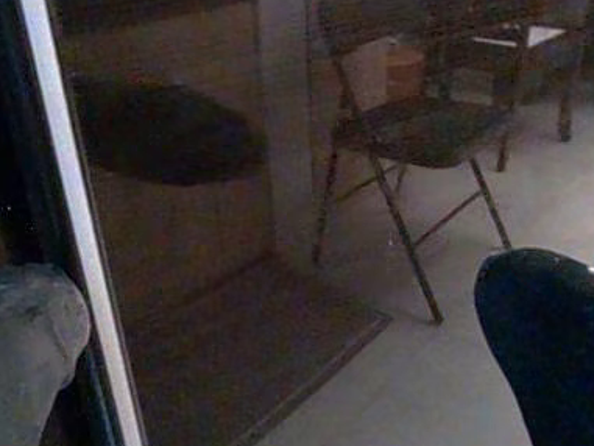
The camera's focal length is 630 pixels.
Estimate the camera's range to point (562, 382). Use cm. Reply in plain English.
That's 7.8 cm.
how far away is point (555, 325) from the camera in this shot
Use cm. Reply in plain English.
Roughly 8.1 cm from the viewpoint.
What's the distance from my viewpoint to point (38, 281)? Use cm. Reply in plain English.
8.8 cm, roughly.
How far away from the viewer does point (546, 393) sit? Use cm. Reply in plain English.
The camera is 8.2 cm from point (546, 393).
